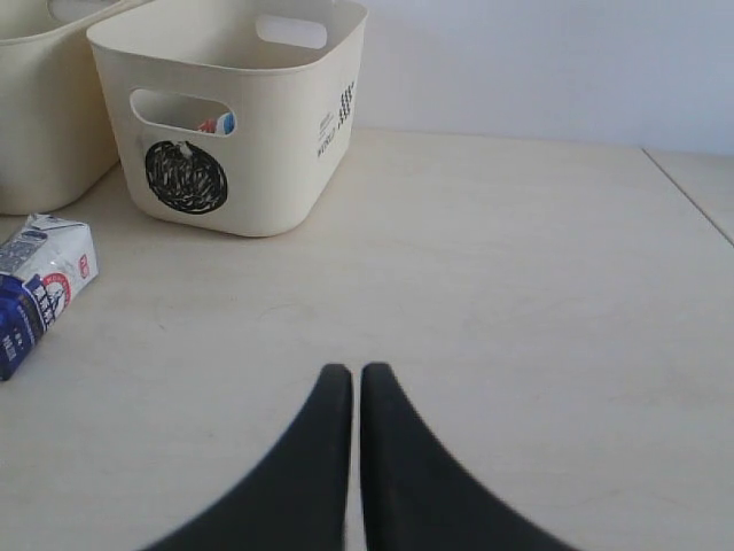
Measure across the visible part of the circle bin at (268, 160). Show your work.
True size ≈ 21.5 cm
Edge pixels: (111, 118), (352, 118)
Size in the image = 352 - 111 = 241 px
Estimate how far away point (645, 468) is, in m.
0.314
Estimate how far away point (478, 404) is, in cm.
34.2
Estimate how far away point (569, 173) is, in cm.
60.7
